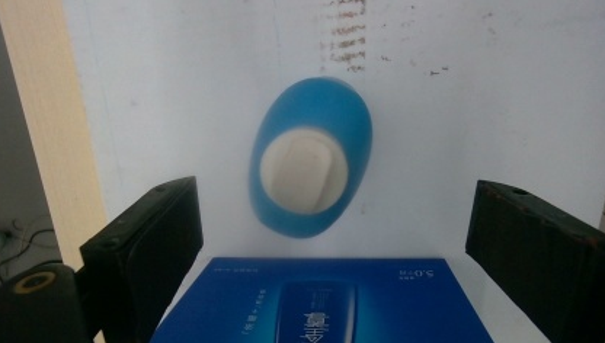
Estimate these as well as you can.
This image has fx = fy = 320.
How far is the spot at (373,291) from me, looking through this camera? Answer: Estimated at 276 millimeters.
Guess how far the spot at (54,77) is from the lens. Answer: 313 millimeters, roughly.
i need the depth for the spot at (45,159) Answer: 343 millimeters from the camera.
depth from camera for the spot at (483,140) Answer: It's 292 millimeters away.
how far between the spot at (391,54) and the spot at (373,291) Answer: That's roughly 211 millimeters.
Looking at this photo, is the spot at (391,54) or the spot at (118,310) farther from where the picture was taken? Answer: The spot at (391,54), it's more distant.
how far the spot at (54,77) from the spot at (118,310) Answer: Around 349 millimeters, point to point.
